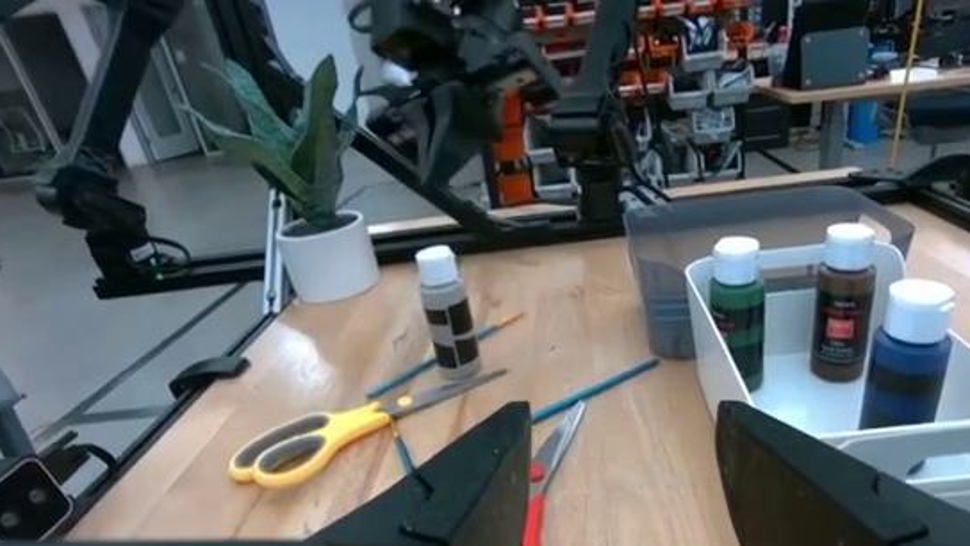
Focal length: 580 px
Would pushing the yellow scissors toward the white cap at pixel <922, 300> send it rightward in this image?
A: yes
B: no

A: yes

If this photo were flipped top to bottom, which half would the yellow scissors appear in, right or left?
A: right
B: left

B: left

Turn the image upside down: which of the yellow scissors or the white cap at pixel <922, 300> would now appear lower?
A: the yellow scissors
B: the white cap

B: the white cap

